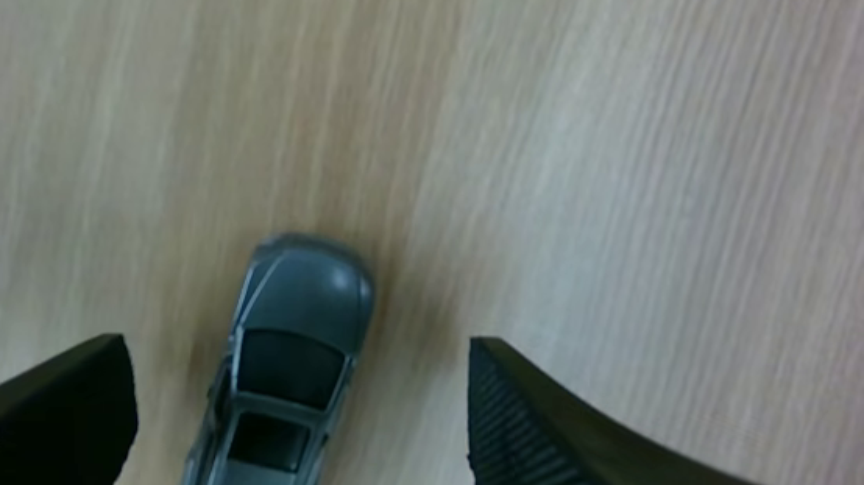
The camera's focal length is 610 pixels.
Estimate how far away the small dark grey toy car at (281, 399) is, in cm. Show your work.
Real size ≈ 2.5 cm
Edges: (215, 379), (336, 417)
Size in pixels = √((336 − 215)² + (417 − 379)²) = 127 px
Depth = focal length × real size ÷ size in pixels = 610 × 2.5 ÷ 127 = 12.0 cm
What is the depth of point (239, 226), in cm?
12.9
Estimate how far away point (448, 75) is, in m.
0.13
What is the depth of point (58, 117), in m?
0.12
